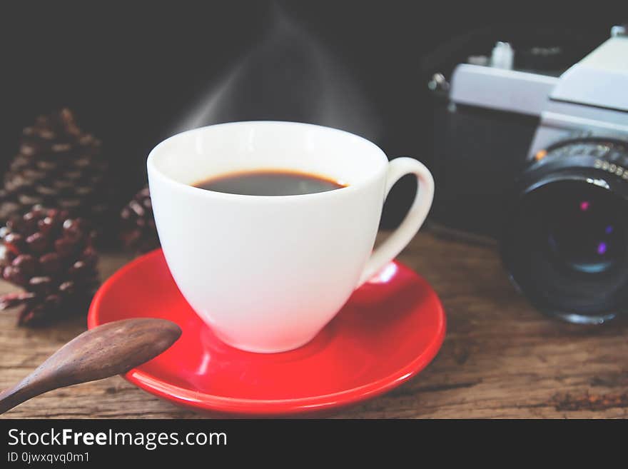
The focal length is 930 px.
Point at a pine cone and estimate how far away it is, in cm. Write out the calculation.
Position in the image: (139, 223)
Edge pixels: (138, 192), (140, 252)
Apparent size = √((140 - 138)² + (252 - 192)²) = 60 px
Physical size ≈ 3.0 cm
Depth = focal length · physical size / apparent size = 930 · 3.0 / 60 = 46.5 cm
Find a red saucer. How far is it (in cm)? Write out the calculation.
Position in the image: (293, 375)
Edge pixels: (88, 324), (439, 347)
Apparent size = √((439 - 88)² + (347 - 324)²) = 352 px
Physical size ≈ 14.1 cm
Depth = focal length · physical size / apparent size = 930 · 14.1 / 352 = 37.3 cm
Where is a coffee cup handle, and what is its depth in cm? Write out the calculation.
Position in the image: (410, 217)
Edge pixels: (356, 287), (420, 163)
Apparent size = √((420 - 356)² + (287 - 163)²) = 140 px
Physical size ≈ 5.9 cm
Depth = focal length · physical size / apparent size = 930 · 5.9 / 140 = 39.2 cm
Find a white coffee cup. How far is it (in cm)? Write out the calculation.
Position in the image: (275, 235)
Edge pixels: (162, 241), (429, 205)
Apparent size = √((429 - 162)² + (241 - 205)²) = 269 px
Physical size ≈ 10.4 cm
Depth = focal length · physical size / apparent size = 930 · 10.4 / 269 = 36.0 cm
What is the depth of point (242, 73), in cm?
50.2
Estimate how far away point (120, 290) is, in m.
0.40
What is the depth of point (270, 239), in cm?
33.9
